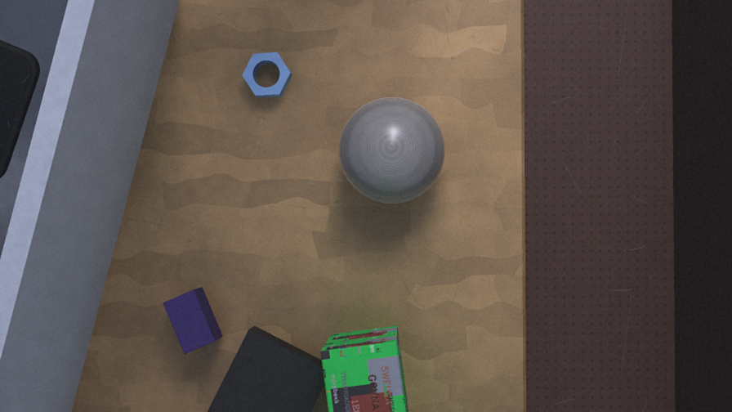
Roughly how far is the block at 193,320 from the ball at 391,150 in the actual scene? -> about 15.7 centimeters
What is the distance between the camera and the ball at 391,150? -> about 66.8 centimeters
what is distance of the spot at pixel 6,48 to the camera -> about 59.9 centimeters
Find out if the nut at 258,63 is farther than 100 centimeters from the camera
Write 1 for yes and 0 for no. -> 0
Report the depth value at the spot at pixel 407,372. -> about 72.9 centimeters
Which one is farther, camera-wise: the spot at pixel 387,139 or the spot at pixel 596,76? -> the spot at pixel 596,76
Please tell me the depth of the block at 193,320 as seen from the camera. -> about 70.2 centimeters
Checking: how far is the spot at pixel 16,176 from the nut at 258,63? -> about 16.7 centimeters
